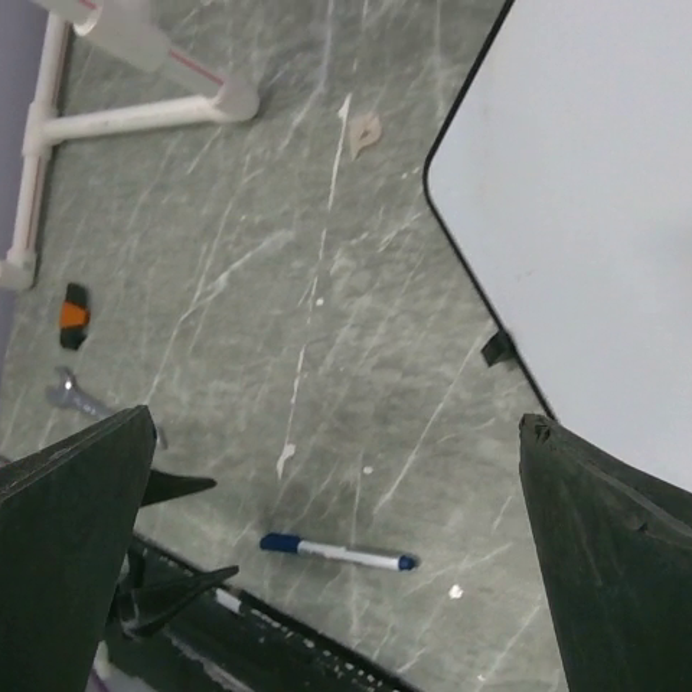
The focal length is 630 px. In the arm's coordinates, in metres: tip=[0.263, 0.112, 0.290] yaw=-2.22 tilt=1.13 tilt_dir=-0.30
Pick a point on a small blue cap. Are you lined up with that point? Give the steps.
Small blue cap: at (278, 541)
Going straight down, the gripper lands at: (624, 428)
Offset right in the image ≈ -0.269 m
Offset up in the image ≈ -0.090 m
Image right, in the arm's axes = (cos(yaw), sin(yaw)) = (cos(-2.22), sin(-2.22)) = (-0.605, -0.797)
Image up, in the arm's axes = (-sin(yaw), cos(yaw)) = (0.797, -0.605)
Move = offset right × image right + offset up × image up = -0.269 × (-0.605, -0.797) + (-0.090) × (0.797, -0.605) = (0.091, 0.269) m
Goal = tip + move = (0.263, 0.112) + (0.091, 0.269) = (0.354, 0.381) m
Distance to move = √(0.091² + 0.269²) = 0.284 m
Lined up (within 0.02 m)? 0.284 ≥ 0.02, so no
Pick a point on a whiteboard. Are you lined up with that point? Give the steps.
Whiteboard: at (689, 169)
Going straight down, the gripper lands at: (624, 428)
Offset right in the image ≈ 0.059 m
Offset up in the image ≈ 0.111 m
Image right, in the arm's axes = (cos(yaw), sin(yaw)) = (cos(-2.22), sin(-2.22)) = (-0.605, -0.797)
Image up, in the arm's axes = (-sin(yaw), cos(yaw)) = (0.797, -0.605)
Move = offset right × image right + offset up × image up = 0.059 × (-0.605, -0.797) + 0.111 × (0.797, -0.605) = (0.053, -0.114) m
Goal = tip + move = (0.263, 0.112) + (0.053, -0.114) = (0.316, -0.002) m
Distance to move = √(0.053² + (-0.114)²) = 0.126 m
Lined up (within 0.02 m)? 0.126 ≥ 0.02, so no
